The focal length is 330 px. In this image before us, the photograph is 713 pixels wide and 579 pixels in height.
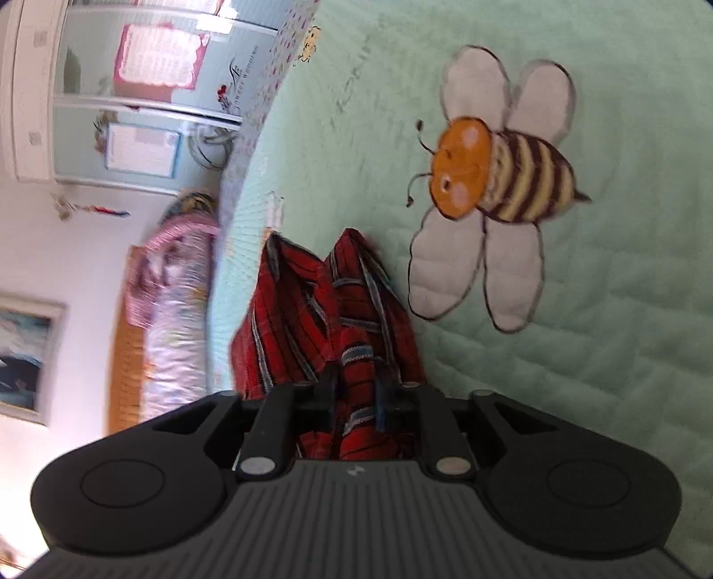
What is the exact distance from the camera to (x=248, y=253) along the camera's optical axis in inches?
21.22

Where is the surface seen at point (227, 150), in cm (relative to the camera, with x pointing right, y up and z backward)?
(-93.0, 103.7, -205.8)

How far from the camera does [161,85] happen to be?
149.2cm

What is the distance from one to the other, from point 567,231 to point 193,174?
2.59 metres

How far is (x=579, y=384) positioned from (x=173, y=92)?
234.4 cm

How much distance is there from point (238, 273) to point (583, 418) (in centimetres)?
61.0

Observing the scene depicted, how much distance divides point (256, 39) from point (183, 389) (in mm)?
1879

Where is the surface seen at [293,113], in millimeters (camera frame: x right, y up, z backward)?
(-90, 250, -398)

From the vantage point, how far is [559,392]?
3.98 inches

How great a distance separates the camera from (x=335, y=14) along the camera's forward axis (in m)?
0.32

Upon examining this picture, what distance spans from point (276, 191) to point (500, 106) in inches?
13.38

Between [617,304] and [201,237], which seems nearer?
[617,304]

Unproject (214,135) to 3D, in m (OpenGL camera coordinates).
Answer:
(-0.995, 1.111, -1.934)

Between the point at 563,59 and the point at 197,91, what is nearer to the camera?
the point at 563,59

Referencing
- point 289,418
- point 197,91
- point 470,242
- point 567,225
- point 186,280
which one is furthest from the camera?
point 197,91

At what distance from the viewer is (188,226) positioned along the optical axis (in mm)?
1173

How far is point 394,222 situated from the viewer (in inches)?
7.45

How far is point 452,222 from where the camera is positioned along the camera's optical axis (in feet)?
0.49

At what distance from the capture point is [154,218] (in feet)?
6.83

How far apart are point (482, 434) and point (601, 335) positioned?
5.7 centimetres

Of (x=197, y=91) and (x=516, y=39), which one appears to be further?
(x=197, y=91)

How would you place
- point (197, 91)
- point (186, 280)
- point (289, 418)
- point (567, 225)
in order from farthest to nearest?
point (197, 91) → point (186, 280) → point (567, 225) → point (289, 418)

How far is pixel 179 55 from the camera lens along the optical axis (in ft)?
4.50
